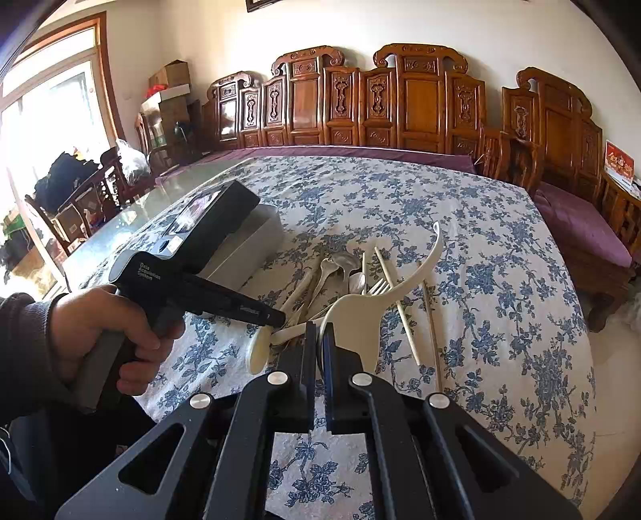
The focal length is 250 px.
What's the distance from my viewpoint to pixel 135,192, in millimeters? Somewhere near 1491 mm.
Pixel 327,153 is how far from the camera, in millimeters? It's roughly 1190 mm from the lens.
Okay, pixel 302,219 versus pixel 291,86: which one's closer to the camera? Pixel 302,219 sits closer.
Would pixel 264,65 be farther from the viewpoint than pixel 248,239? yep
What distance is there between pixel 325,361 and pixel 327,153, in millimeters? About 1274 mm, straight-line.
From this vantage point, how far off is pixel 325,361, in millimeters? Approximately 93 mm.
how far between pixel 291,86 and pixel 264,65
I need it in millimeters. That's roughly 334 mm.
